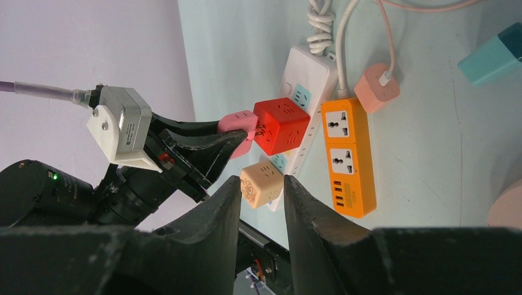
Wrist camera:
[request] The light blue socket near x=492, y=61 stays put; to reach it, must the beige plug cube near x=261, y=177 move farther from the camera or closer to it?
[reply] closer
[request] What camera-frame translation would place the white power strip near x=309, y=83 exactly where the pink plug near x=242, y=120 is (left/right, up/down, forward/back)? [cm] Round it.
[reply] left by 9 centimeters; down by 6 centimeters; back by 4 centimeters
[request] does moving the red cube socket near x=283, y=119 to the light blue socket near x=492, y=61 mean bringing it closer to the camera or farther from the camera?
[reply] closer
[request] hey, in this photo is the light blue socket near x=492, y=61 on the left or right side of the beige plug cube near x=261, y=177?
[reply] right
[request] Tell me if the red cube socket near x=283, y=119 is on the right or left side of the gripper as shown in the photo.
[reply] right
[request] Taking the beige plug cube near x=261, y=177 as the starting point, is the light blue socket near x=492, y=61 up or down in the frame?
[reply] up
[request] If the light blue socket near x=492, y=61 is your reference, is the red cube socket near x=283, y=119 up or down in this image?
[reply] down
